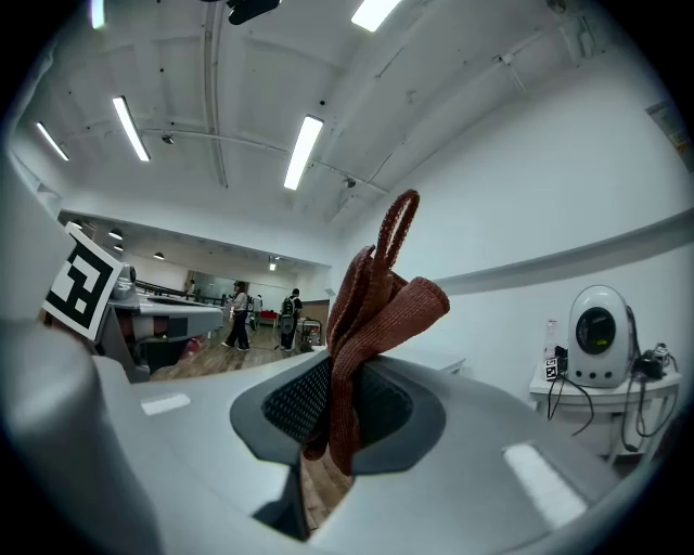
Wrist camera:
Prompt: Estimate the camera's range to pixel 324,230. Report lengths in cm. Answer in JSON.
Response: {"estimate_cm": 356.6}

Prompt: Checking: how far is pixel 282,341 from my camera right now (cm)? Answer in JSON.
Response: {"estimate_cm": 360.4}

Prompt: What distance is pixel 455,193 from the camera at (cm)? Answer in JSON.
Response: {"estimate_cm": 132.3}

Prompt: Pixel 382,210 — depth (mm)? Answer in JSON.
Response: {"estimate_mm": 2424}

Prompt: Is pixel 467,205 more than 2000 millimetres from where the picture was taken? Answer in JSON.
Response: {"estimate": false}

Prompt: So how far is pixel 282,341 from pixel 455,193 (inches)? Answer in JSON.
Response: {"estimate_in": 165.9}

